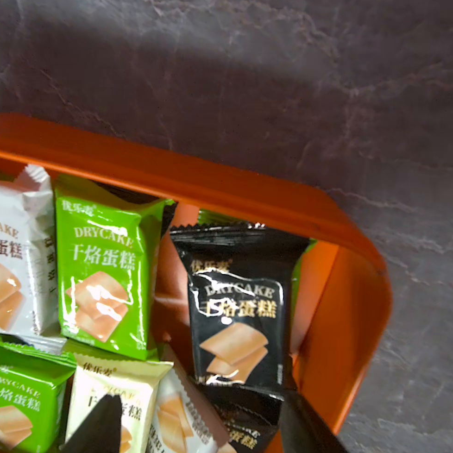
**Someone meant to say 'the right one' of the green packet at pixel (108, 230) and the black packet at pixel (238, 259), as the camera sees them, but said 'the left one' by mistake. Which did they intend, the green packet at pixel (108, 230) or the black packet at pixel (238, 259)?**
the black packet

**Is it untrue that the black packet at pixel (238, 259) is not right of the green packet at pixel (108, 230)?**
yes

